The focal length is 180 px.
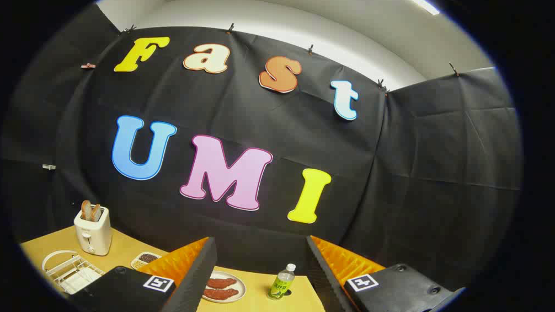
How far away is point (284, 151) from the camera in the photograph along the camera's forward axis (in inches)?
29.50

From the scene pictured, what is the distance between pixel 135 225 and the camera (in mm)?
562

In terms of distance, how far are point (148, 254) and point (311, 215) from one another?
741 millimetres

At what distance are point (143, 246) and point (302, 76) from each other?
1.15m

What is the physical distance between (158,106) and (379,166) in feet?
3.66

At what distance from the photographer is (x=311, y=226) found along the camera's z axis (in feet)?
2.54

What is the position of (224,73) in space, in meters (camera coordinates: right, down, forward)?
(-0.225, -0.424, 0.694)

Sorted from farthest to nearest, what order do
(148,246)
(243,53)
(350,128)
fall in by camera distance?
(350,128) > (243,53) > (148,246)

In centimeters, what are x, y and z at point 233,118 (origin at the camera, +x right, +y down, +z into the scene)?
(-17.4, -17.4, 69.8)

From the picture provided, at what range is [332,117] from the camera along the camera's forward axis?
0.82 meters

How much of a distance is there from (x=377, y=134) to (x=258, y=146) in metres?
0.67

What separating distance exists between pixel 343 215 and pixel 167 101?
1.02m

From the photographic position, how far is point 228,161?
27.07 inches

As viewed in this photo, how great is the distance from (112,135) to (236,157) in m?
0.61

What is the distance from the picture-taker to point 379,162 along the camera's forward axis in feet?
2.87

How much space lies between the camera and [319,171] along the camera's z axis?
792 mm

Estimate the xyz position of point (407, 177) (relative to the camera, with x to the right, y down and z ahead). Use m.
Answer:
(0.625, 0.104, 0.691)

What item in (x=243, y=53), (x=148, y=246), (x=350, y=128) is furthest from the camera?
(x=350, y=128)

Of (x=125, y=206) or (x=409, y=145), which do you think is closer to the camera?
(x=125, y=206)

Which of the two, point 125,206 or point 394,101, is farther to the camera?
point 394,101

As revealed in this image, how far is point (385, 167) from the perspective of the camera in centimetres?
82.7

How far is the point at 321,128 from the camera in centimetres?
80.5
